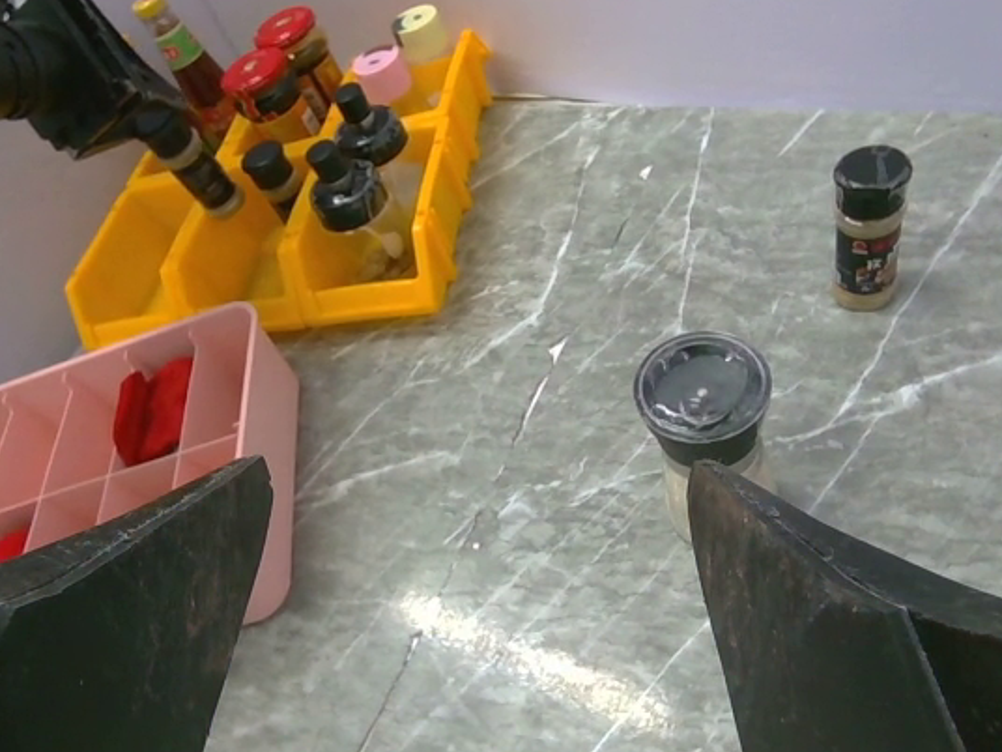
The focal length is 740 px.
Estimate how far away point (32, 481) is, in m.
0.581
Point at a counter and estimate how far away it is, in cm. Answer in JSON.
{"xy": [505, 560], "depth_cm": 46.6}
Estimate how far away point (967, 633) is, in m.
0.062
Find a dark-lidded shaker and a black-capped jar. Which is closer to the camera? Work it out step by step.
Dark-lidded shaker: at (703, 401), depth ≈ 33.5 cm
Black-capped jar: at (872, 223), depth ≈ 43.1 cm
Compare the depths: 33.5 < 43.1
Answer: dark-lidded shaker
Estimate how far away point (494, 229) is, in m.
0.653
